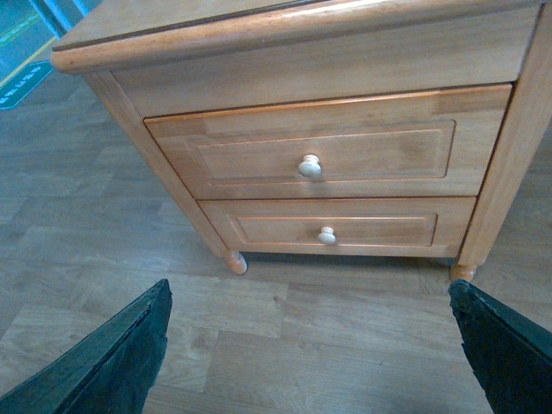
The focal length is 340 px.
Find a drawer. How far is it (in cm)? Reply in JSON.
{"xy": [382, 226], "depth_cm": 47.6}
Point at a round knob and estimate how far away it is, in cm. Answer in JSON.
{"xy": [309, 168], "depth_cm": 38.1}
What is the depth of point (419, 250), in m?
0.510
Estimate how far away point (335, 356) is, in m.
0.569
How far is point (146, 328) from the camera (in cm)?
8.3
